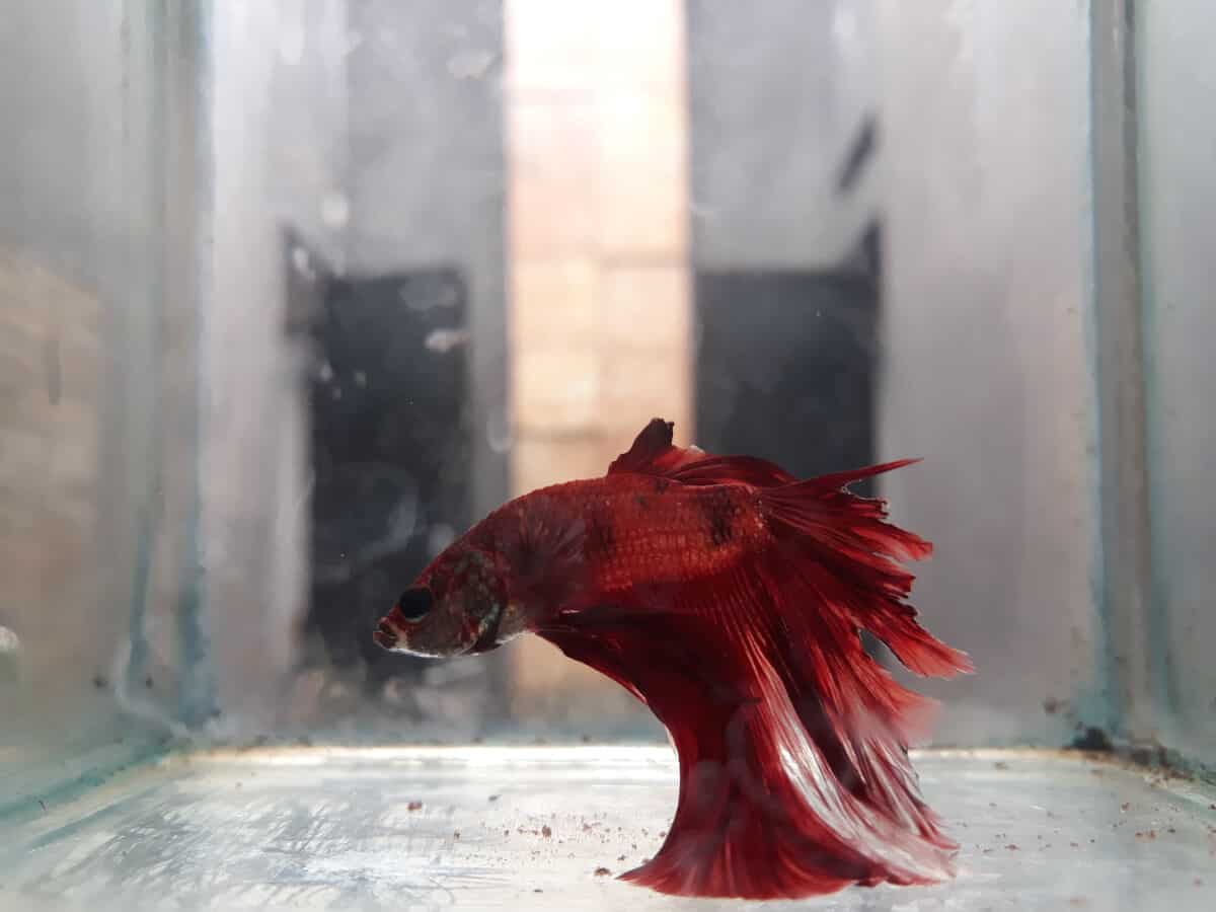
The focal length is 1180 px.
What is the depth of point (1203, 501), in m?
0.162
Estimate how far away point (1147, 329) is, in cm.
17.4
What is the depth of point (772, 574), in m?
0.119
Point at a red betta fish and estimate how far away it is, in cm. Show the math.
Pixel: (725, 657)
Edges: (525, 497), (954, 846)
Apparent span = sqrt((954 - 525)**2 + (846 - 497)**2) = 553 px
Physical span ~ 5.6 cm
Distance from the camera = focal length * physical span / apparent span = 1180 * 5.6 / 553 = 11.9 cm
